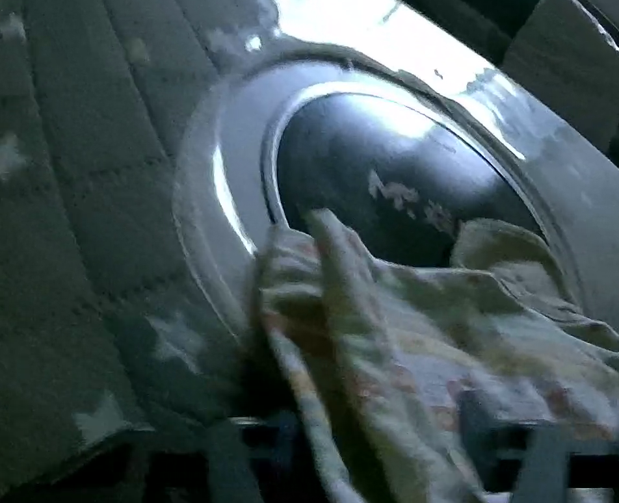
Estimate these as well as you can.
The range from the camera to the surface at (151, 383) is 153 millimeters.
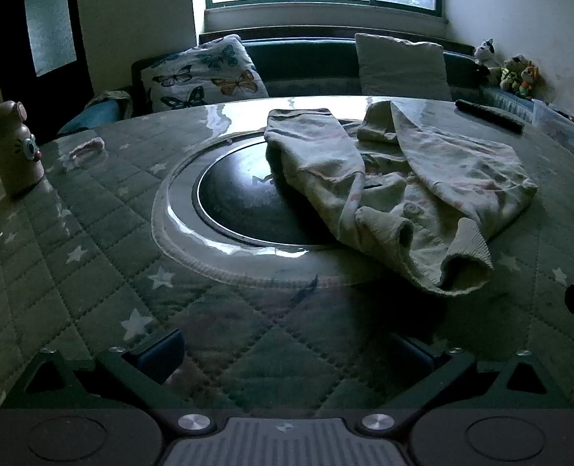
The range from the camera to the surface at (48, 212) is 316 millimeters.
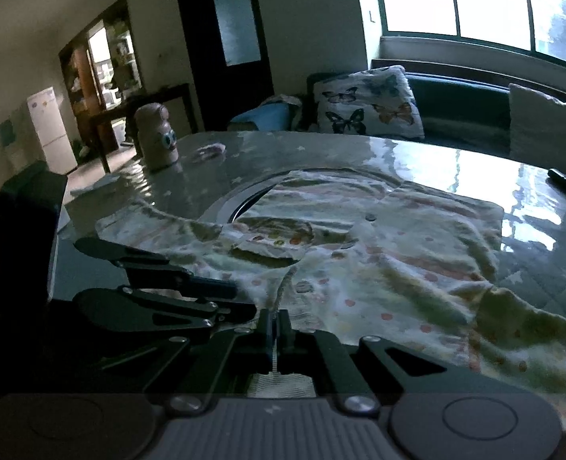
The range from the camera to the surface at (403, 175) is 450 millimeters.
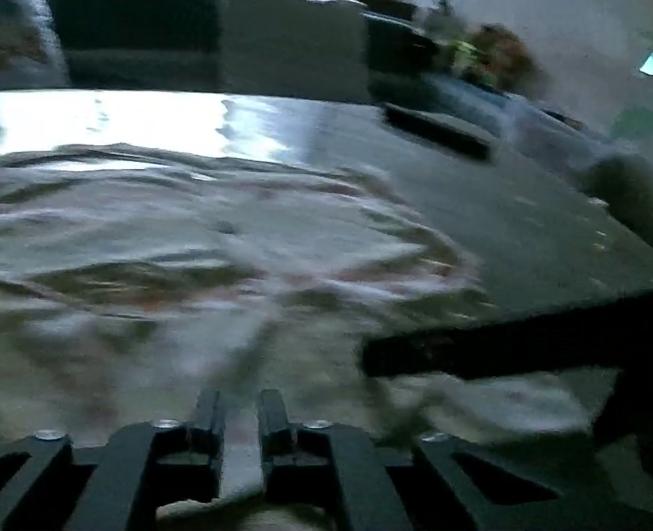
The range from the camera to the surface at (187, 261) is 317 millimeters.
